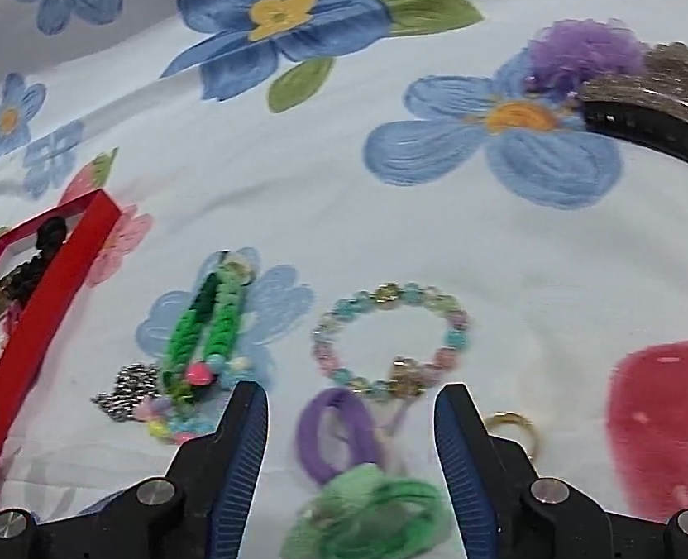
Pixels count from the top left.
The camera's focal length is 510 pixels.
1. Could you estimate how far the surface at 211,532 is from the camera?
Around 0.073 m
2. Please report the distance between the lens and the surface at 686,371.
Around 0.149 m
3. Which one's further back, the surface at 160,337 or the surface at 331,54?
The surface at 331,54
4. Depth estimate for the surface at 11,491, please.
Around 0.238 m
5. What distance separates the surface at 529,231 from the camera?
Around 0.216 m
6. If you stretched a string from the surface at 529,231 straight to the surface at 160,337, how long would it be?
Around 0.205 m
